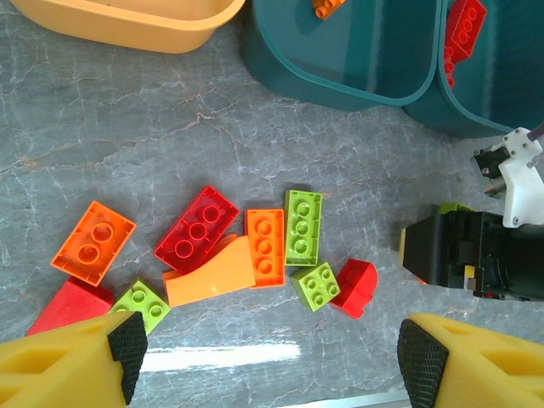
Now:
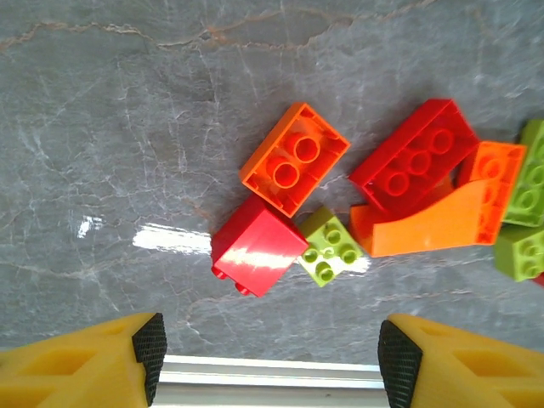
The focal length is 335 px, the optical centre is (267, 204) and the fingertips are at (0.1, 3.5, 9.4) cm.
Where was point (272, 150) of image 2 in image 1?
[73, 237]
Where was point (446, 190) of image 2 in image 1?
[222, 248]
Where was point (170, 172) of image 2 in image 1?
out of view
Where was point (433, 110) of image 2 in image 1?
[199, 193]
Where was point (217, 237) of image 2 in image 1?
[40, 315]
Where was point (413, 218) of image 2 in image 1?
[196, 271]
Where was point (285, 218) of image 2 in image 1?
[90, 287]
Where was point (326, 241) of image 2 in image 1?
[134, 302]
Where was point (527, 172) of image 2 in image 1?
[293, 227]
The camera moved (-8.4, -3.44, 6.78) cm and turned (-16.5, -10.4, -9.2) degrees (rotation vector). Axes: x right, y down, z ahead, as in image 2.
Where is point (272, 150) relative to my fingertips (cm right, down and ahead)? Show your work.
Match in image 1: (73, 237)
Lens distortion: small
Corrected for the turn = (73, 237) rotated by (16.5, 10.4, 9.2) degrees = (149, 116)
Parallax in x = 149 - 272 = -123 px
Pixels from centre = 149 - 267 = -118 px
Depth = (focal length · move right - pixels from centre · move ahead) / parallax = (335 · (-8.4) - (-118) · 6.78) / (-123) = (-2814 - (-800.04)) / (-123) = -2013.96 / (-123) = 16.4 cm
Right of the camera = (x - centre x) · depth / focal length = (272 - 267) · 16.4 / 335 = 0.2 cm
Down from the camera = (y - centre y) · depth / focal length = (150 - 204) · 16.4 / 335 = -2.6 cm
Offset = (right, down, depth) - fingertips = (0.2, -2.6, 16.4) - (0.1, 3.5, 9.4) = (0.1, -6.1, 7.0) cm
Would closing now pinch that exact spot? no
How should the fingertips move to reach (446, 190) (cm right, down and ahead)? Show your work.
Match in image 1: (222, 248)
Lens distortion: small
Corrected for the turn = (222, 248) rotated by (16.5, 10.4, 9.2) degrees = (285, 148)
Parallax in x = 285 - 446 = -161 px
Pixels from centre = 285 - 267 = 18 px
Depth = (focal length · move right - pixels from centre · move ahead) / parallax = (335 · (-8.4) - 18 · 6.78) / (-161) = (-2814 - 122.04) / (-161) = -2936.04 / (-161) = 18.2 cm
Right of the camera = (x - centre x) · depth / focal length = (446 - 267) · 18.2 / 335 = 9.7 cm
Down from the camera = (y - centre y) · depth / focal length = (190 - 204) · 18.2 / 335 = -0.8 cm
Offset = (right, down, depth) - fingertips = (9.7, -0.8, 18.2) - (0.1, 3.5, 9.4) = (9.6, -4.3, 8.8) cm
Would closing now pinch that exact spot? no
